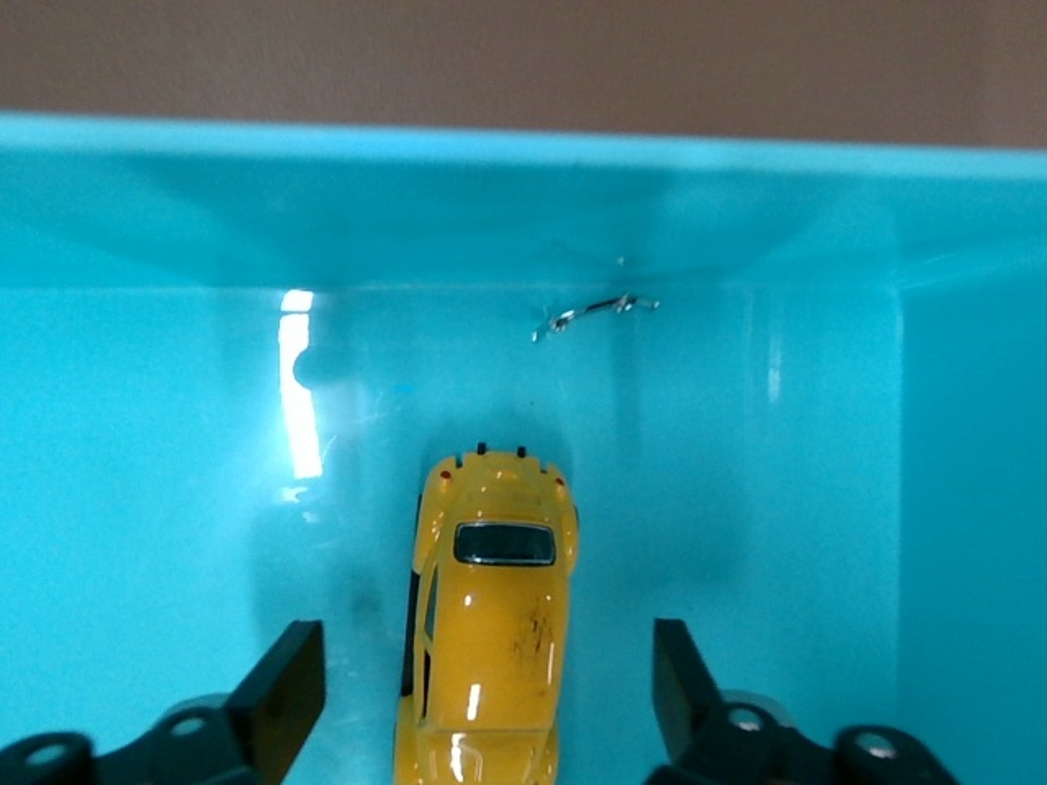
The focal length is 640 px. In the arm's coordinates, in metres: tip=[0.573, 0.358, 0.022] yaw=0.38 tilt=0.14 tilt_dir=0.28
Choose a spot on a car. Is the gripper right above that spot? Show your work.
Car: pixel (488, 607)
Going straight down, the gripper lands at: (488, 639)
Offset right in the image ≈ 0.000 m
Offset up in the image ≈ 0.013 m
Image right, in the arm's axes = (cos(yaw), sin(yaw)) = (cos(0.38), sin(0.38)) = (0.929, 0.371)
Image up, in the arm's axes = (-sin(yaw), cos(yaw)) = (-0.371, 0.929)
Move = offset right × image right + offset up × image up = 0.000 × (0.929, 0.371) + 0.013 × (-0.371, 0.929) = (-0.005, 0.012) m
Target = tip + move = (0.573, 0.358) + (-0.005, 0.012) = (0.568, 0.370) m
Distance to move = √((-0.005)² + 0.012²) = 0.013 m
Lined up (within 0.02 m)? 0.013 < 0.02, so yes
